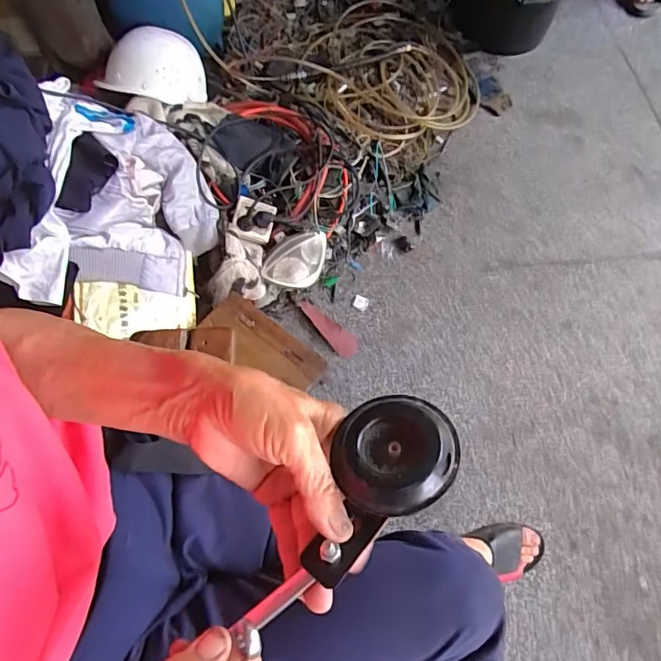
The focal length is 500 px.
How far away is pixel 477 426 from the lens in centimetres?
103.2

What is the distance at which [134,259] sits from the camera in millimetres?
939

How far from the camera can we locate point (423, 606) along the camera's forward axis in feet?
1.358

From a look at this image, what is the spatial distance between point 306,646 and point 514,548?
52.6cm

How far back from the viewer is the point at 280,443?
26.0cm

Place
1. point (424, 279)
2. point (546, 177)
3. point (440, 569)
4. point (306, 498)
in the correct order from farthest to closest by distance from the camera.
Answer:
point (546, 177)
point (424, 279)
point (440, 569)
point (306, 498)

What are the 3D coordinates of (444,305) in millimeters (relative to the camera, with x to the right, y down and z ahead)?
(260, -57, 1139)

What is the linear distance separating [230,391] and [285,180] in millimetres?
984

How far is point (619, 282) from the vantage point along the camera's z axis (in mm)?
1169

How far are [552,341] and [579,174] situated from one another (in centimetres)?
50.6

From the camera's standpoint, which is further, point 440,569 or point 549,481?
point 549,481

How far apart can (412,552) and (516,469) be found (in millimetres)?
630

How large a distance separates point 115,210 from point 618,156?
1242 mm

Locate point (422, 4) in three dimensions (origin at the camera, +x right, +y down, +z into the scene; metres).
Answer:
(0.289, -1.027, 1.574)

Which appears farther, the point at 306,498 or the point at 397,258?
the point at 397,258

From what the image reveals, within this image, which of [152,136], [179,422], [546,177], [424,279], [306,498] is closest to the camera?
[306,498]

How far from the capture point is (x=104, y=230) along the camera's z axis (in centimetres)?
91.2

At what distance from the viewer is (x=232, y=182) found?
1142 millimetres

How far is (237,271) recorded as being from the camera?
1021mm

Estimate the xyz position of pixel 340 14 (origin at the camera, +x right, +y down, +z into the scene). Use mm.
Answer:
(32, -1007, 1594)

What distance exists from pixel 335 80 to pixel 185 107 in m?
0.385

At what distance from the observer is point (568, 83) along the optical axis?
1.460 m

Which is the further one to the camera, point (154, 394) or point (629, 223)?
point (629, 223)
